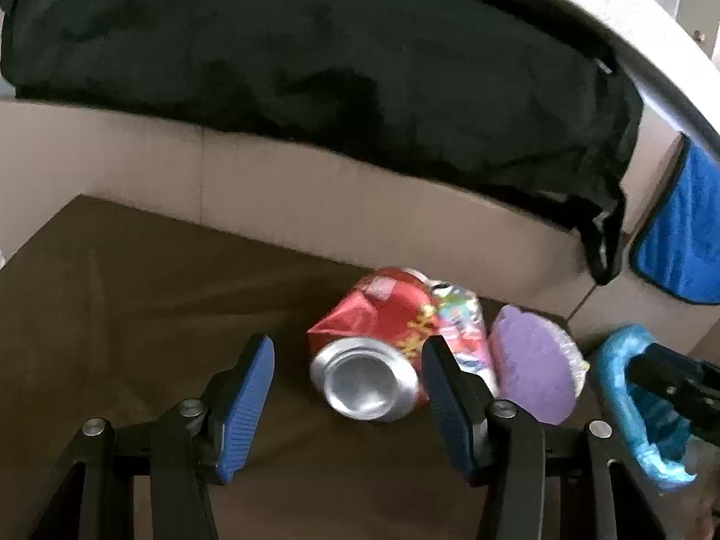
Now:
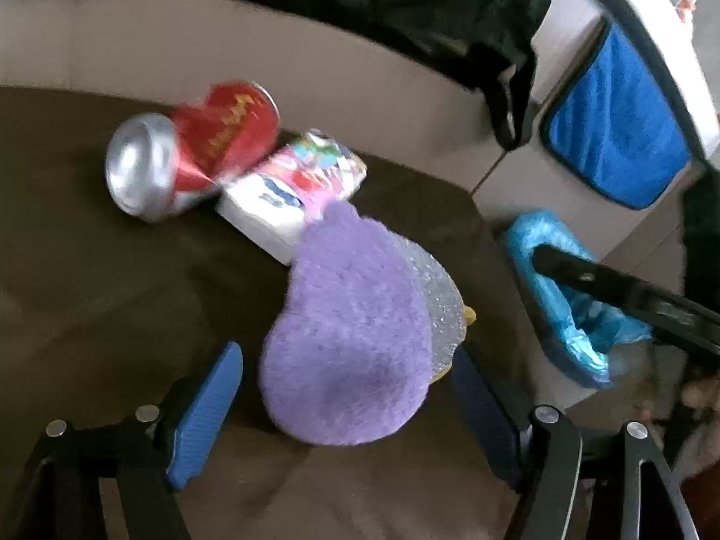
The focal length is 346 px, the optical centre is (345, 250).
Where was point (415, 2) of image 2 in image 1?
[520, 161]
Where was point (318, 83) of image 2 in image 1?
[436, 237]
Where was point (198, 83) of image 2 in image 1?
[326, 233]
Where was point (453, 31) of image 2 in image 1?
[553, 185]
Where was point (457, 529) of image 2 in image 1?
out of view
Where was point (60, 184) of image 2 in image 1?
[208, 330]
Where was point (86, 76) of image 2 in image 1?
[215, 213]
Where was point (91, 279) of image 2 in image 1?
hidden
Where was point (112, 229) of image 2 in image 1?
hidden
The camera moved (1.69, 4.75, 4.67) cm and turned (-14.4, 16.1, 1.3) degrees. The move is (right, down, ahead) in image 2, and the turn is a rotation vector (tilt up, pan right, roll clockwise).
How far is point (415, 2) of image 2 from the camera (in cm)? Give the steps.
Match in image 1: (520, 161)
Lens distortion: too large to triangulate
Estimated depth ≈ 20.9 cm
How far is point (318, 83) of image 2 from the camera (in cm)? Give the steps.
Match in image 1: (436, 237)
Lens distortion: too large to triangulate
Estimated depth ≈ 26.5 cm
